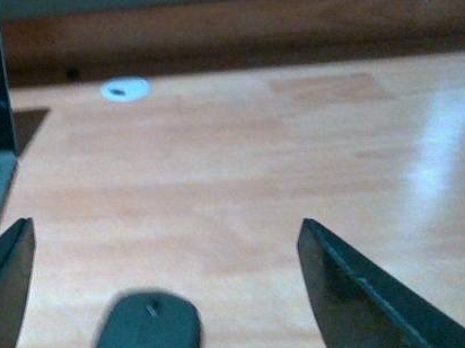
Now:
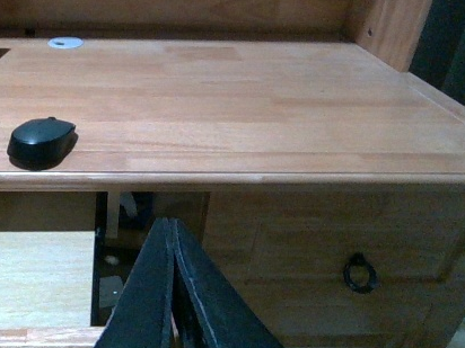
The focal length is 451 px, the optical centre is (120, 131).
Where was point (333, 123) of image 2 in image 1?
out of view
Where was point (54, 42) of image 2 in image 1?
[110, 89]
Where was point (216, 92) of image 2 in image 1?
[392, 179]
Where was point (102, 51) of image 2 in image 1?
[181, 101]
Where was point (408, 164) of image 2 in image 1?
out of view
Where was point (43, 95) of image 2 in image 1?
[117, 210]
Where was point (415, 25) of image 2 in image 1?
out of view
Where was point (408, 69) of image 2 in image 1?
out of view
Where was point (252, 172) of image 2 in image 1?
out of view
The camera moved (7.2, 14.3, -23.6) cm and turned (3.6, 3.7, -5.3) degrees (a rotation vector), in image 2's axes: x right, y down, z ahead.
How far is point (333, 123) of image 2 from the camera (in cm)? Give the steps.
Match in image 1: out of view, so can't triangulate
Depth ≈ 56.1 cm
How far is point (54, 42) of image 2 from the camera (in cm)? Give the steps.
Match in image 1: (110, 89)
Lens distortion: small
Corrected for the turn = (110, 89) rotated by (-3.6, -3.7, 5.3) degrees = (84, 115)
Parallax in y = 115 - 42 = 73 px
Pixels from centre = 115 - 131 = -16 px
Depth = (focal length * move down - pixels from centre * move ahead) / parallax = (451 * 14.3 - (-16) * (-23.6)) / 73 = (6449.3 - 377.6) / 73 = 6071.7 / 73 = 83.2 cm
